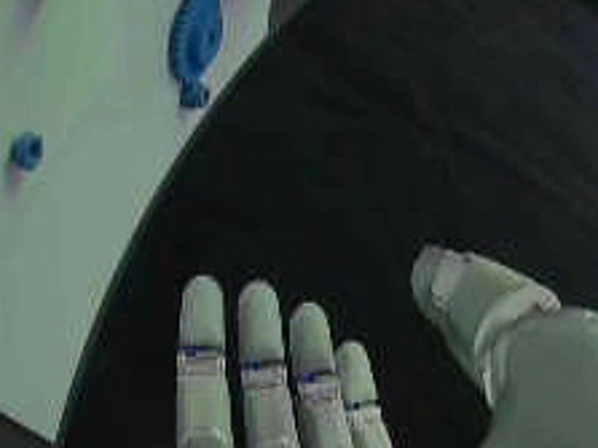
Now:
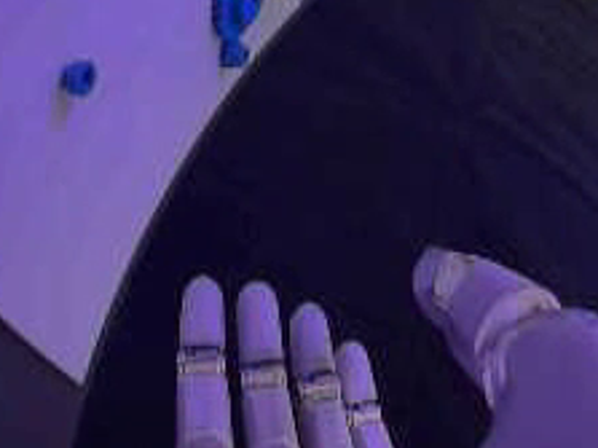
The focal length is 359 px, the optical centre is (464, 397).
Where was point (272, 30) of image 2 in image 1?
[234, 66]
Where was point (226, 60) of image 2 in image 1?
[187, 102]
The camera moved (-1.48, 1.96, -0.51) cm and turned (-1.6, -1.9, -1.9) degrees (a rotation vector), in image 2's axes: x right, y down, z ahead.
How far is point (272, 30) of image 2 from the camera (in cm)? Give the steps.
Same point in image 1: (234, 66)
Lens distortion: too large to triangulate
Estimated depth ≈ 25.8 cm
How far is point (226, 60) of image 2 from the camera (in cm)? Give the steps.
Same point in image 1: (187, 102)
Lens distortion: too large to triangulate
Estimated depth ≈ 19.9 cm
